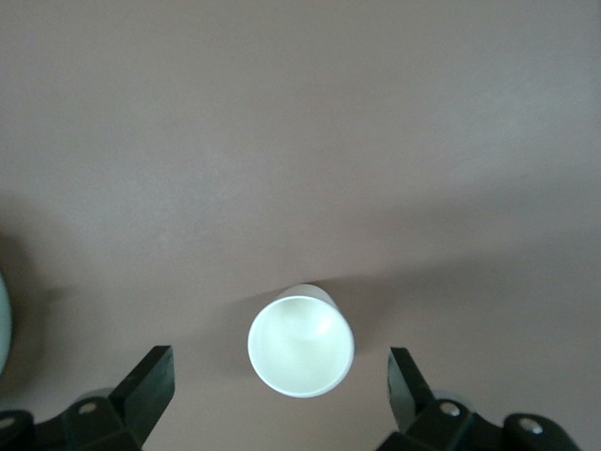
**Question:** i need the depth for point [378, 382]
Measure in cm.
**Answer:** roughly 34.8 cm

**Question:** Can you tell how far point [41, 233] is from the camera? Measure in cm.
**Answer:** roughly 35.0 cm

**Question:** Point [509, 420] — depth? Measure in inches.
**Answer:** roughly 3.9 in

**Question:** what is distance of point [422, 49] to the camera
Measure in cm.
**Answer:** roughly 32.5 cm

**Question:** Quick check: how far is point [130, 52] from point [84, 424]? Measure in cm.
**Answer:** roughly 33.7 cm

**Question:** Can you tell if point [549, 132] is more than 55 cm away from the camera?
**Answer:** no

